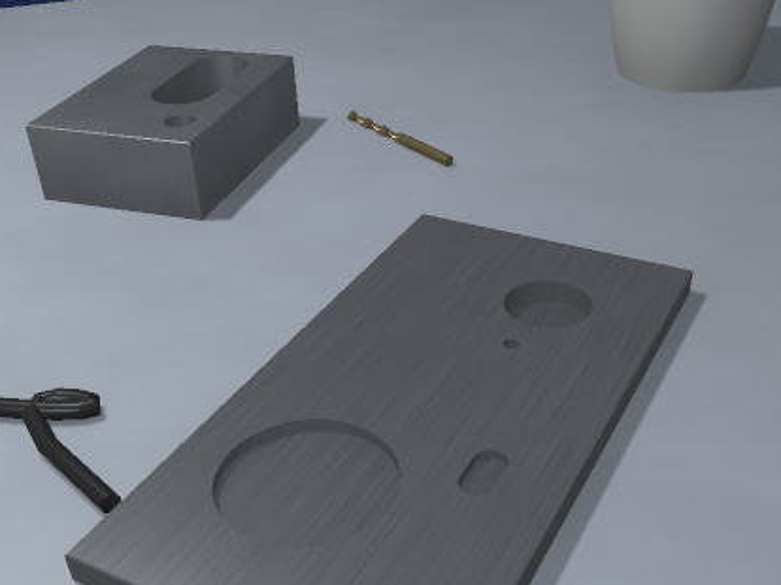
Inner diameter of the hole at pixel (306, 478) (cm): 5
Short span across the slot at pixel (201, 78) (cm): 3
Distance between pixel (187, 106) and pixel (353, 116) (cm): 10
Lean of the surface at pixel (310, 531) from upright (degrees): 90
